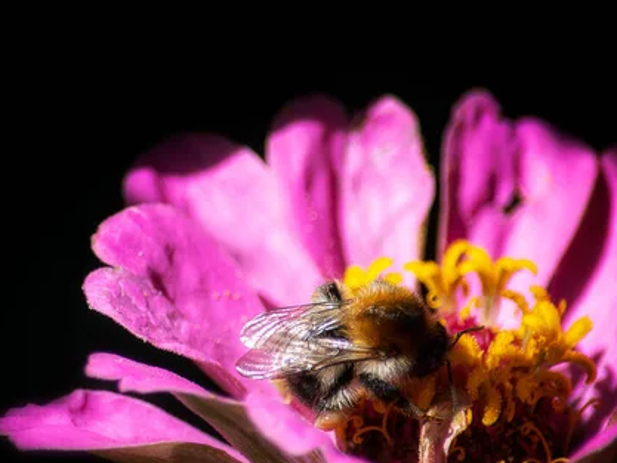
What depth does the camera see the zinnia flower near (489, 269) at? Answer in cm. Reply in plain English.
Maybe 13.8cm.
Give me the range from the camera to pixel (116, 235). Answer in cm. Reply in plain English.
Looks like 12.7cm.
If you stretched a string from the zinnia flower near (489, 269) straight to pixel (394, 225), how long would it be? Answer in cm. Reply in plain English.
Just about 1.0cm.
